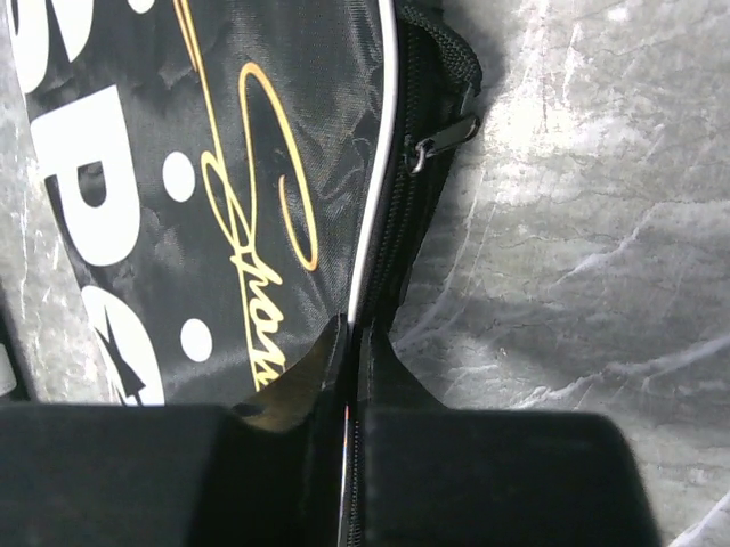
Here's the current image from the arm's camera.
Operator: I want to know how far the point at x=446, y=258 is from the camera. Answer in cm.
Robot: It's roughly 15.3 cm from the lens.
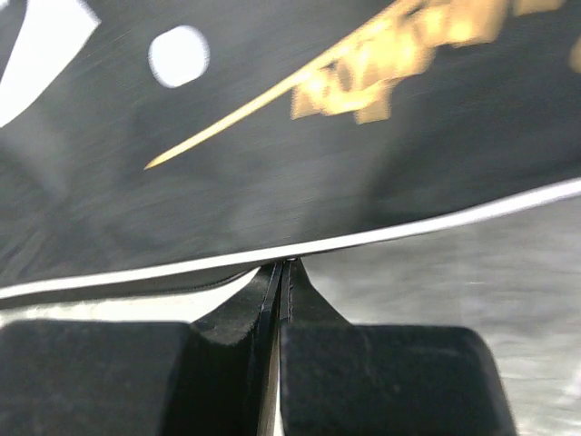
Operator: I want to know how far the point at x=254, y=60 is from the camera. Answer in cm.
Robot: It's roughly 14.0 cm from the lens.
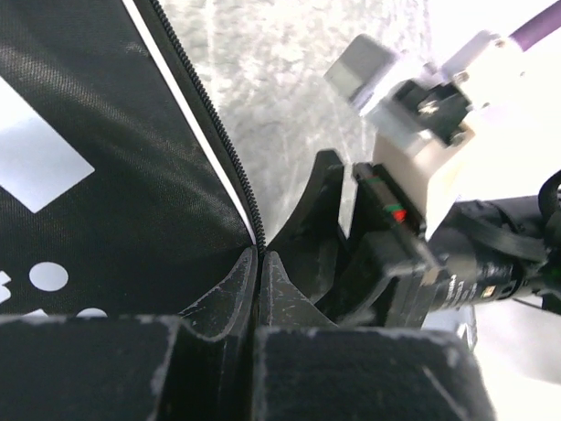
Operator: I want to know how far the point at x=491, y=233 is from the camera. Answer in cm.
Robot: It's roughly 17.0 cm from the lens.
